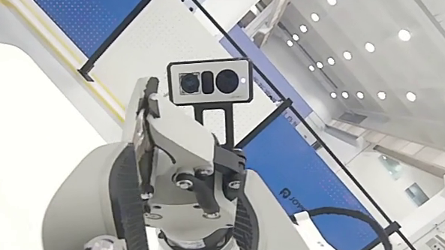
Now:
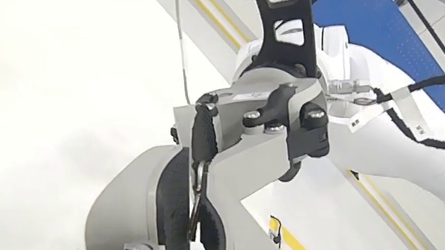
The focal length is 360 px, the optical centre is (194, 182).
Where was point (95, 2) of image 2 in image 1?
[52, 147]
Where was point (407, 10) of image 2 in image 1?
[323, 153]
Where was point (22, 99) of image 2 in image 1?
out of view
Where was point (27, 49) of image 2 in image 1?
out of view
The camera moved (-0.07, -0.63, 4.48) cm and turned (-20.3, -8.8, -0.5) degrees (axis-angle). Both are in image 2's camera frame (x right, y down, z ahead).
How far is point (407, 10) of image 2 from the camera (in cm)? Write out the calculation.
Same point in image 1: (323, 153)
Lens distortion: too large to triangulate
Depth ≈ 273.1 cm
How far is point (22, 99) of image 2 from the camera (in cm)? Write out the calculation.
Same point in image 1: out of view, so can't triangulate
Depth ≈ 30.4 cm
